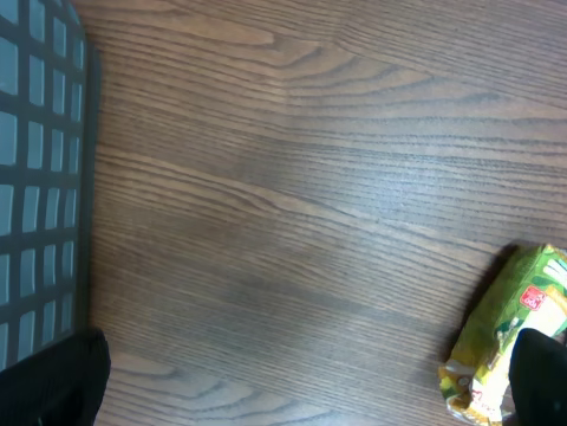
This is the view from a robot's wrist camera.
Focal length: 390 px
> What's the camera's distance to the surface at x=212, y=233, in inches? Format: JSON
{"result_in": 12.5}
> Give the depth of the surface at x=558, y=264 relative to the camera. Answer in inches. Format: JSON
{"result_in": 10.2}
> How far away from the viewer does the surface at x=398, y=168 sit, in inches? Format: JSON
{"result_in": 12.0}
